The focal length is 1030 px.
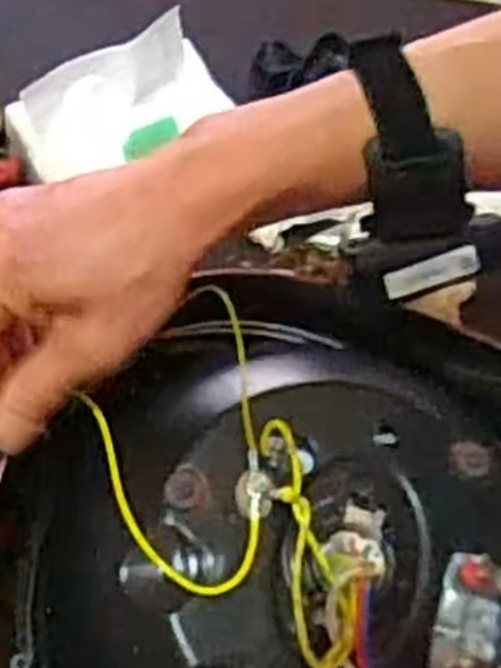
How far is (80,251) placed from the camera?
1.276 feet

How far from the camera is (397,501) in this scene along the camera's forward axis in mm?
424

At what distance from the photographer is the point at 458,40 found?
0.394 meters

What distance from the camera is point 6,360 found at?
41.5 centimetres

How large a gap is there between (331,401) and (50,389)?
0.384ft

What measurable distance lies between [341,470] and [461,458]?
5.3 cm

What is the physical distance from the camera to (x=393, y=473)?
1.406 ft

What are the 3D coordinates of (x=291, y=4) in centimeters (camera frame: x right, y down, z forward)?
(3.4, -27.0, 83.4)

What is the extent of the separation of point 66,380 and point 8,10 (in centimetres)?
51.9

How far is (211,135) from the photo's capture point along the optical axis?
15.84 inches

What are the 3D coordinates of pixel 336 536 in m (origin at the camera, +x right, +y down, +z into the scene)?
(0.032, 0.077, 0.416)

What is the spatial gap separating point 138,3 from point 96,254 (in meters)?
0.500

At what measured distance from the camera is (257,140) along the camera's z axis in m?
0.398

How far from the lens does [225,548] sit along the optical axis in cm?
39.9

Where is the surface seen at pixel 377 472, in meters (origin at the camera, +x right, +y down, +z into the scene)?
(0.049, 0.054, 0.427)

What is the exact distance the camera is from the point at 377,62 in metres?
0.734

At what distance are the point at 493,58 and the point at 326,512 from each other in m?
0.183
